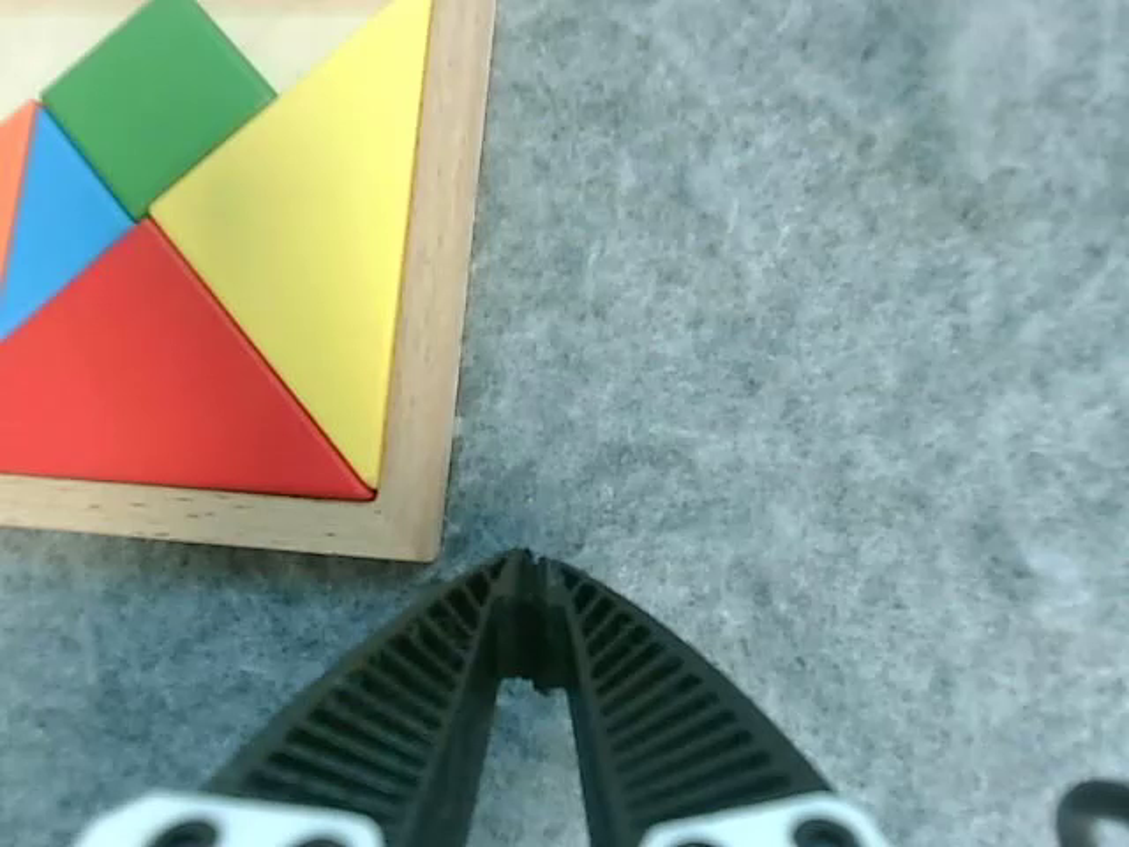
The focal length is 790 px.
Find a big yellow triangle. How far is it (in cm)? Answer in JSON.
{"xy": [288, 219], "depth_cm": 14.2}
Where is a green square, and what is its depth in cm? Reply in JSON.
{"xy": [159, 96], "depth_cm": 14.8}
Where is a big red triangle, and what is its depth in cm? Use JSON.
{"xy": [131, 383], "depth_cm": 14.0}
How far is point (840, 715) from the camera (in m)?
0.130
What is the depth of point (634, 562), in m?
0.137
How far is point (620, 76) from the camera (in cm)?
15.1
